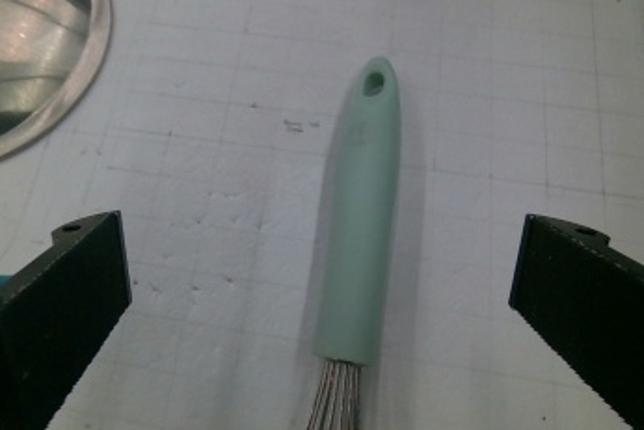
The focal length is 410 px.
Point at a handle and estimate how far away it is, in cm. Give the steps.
Location: (362, 215)
Edges: (332, 207), (393, 213)
Size in the image = sqrt((393 - 332)^2 + (213 - 207)^2) = 61 px
Real size: about 2.3 cm
Depth = focal length * real size / size in the image = 410 * 2.3 / 61 = 15.5 cm
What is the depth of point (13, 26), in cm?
19.7
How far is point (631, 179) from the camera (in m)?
0.173
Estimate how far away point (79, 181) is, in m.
0.180
